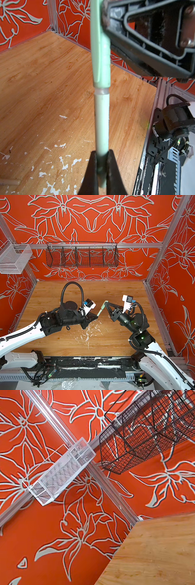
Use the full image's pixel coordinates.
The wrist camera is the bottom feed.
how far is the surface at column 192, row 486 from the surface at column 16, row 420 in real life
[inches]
Estimated: 28.0 in.
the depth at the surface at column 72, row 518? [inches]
Its depth is about 34.9 in.
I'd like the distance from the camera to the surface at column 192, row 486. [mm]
It's 723 mm away.
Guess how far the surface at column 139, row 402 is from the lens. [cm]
62.1 cm, roughly.
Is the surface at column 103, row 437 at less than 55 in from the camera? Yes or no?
Yes
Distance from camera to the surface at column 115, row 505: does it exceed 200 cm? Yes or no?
No
